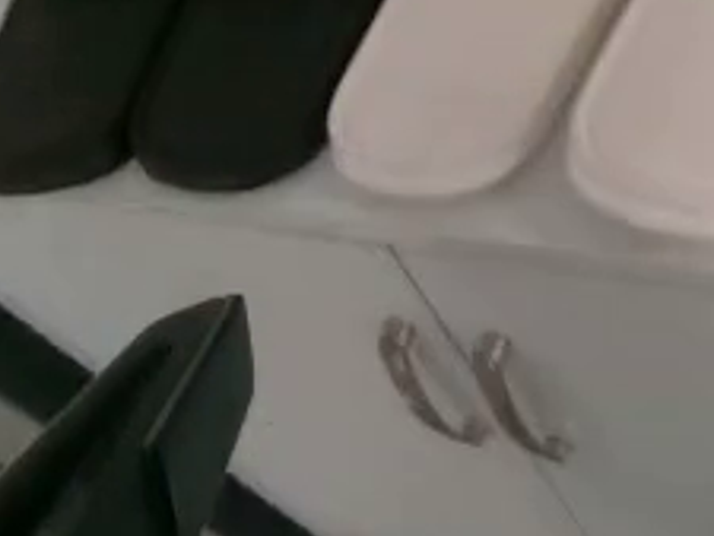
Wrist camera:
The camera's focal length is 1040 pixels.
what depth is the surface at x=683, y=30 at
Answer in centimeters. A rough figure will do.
39
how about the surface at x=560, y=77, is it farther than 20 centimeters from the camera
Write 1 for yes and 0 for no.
1
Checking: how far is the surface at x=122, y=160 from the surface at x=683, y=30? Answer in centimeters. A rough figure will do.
24
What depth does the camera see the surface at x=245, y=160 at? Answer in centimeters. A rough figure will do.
43
